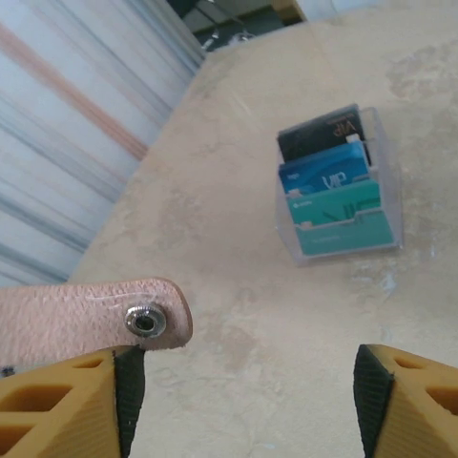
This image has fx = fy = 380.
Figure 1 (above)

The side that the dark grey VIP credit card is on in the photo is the right.
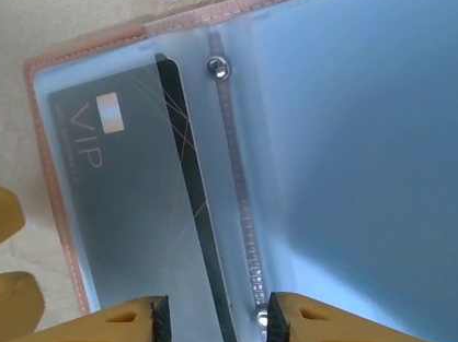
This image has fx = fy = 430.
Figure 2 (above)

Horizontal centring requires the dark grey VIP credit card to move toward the right.
